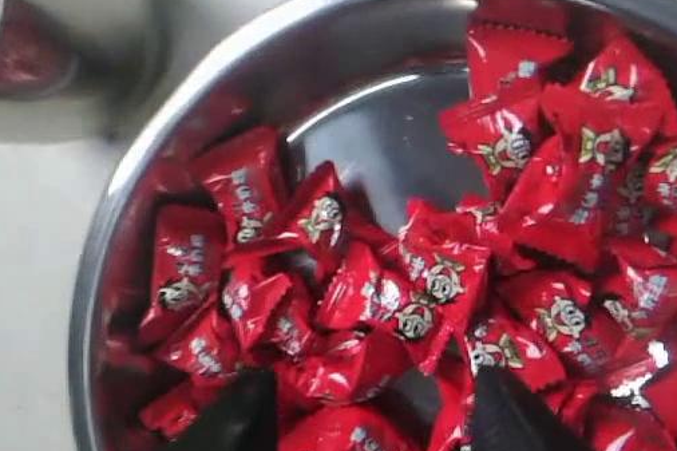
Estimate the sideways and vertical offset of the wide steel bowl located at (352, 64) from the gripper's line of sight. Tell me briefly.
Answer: Shift it 0.3 inches to the left and 2.0 inches up.
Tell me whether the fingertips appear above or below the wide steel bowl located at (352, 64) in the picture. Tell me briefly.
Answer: In the picture, the fingertips are below the wide steel bowl located at (352, 64).
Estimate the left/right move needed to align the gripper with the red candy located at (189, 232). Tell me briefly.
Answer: Approximately 2.4 inches to the left.
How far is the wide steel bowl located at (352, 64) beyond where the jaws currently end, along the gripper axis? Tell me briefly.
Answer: Roughly 4.2 inches.
